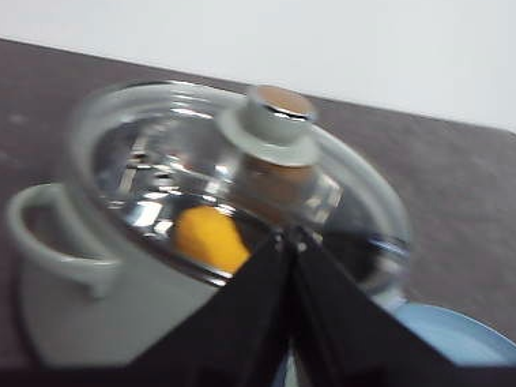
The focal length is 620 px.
Q1. What is the projected distance from the fingertips to the lid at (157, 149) along the approach direction?
A1. Something like 32.3 cm.

Q2. Say whether the lid is left of the gripper. Reply YES or NO.
A2. YES

